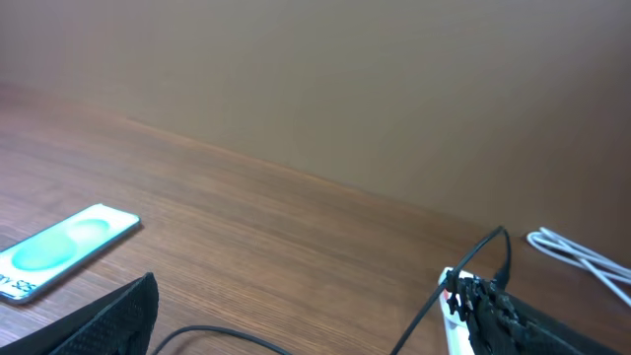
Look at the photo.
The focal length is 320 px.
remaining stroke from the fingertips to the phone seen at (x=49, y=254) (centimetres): 17.8
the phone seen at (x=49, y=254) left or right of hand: left
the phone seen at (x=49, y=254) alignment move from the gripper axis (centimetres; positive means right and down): [-26.0, 12.9]
